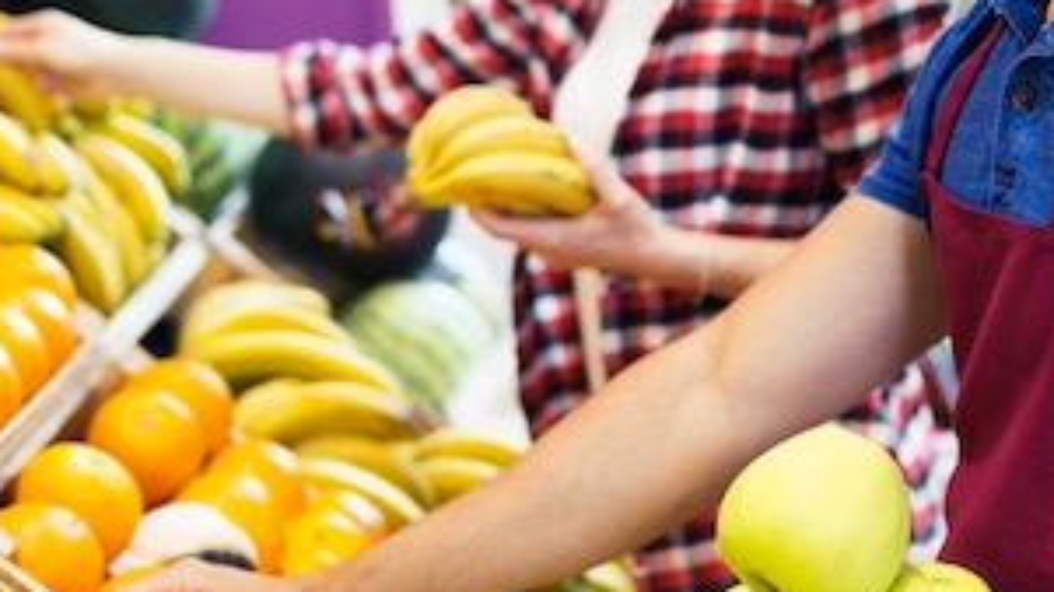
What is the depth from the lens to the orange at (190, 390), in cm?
221.3
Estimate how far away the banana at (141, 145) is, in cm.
287.2
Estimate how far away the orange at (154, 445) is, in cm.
208.8
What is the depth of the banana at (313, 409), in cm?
258.2
